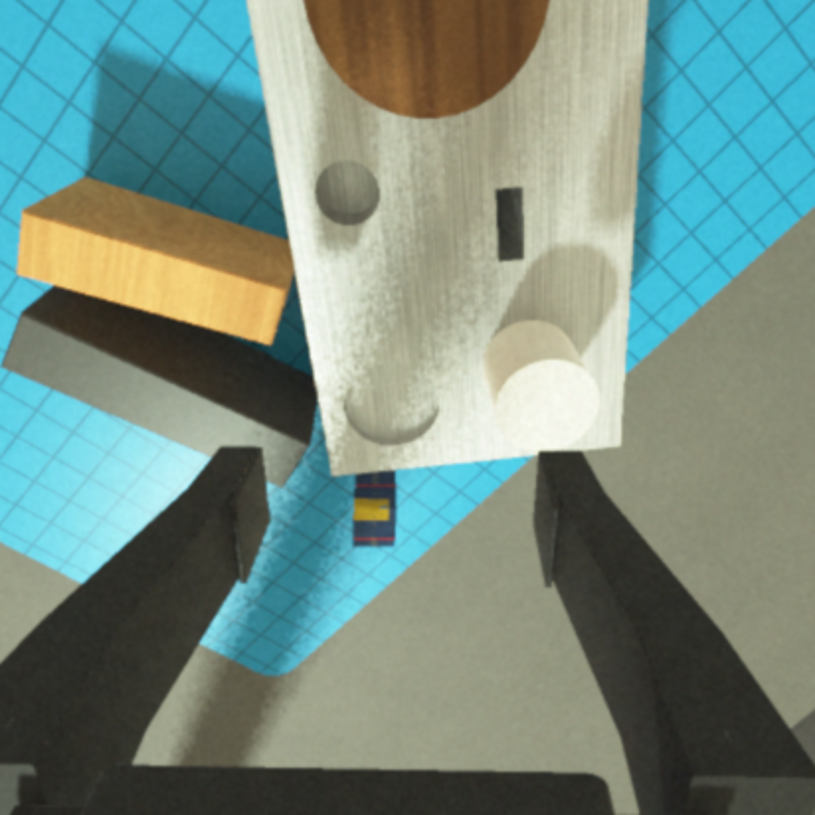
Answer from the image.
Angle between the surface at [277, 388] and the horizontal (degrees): 90°
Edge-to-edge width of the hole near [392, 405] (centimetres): 3 cm
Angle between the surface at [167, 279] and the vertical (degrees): 90°
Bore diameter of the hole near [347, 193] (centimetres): 2 cm
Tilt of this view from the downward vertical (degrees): 30°
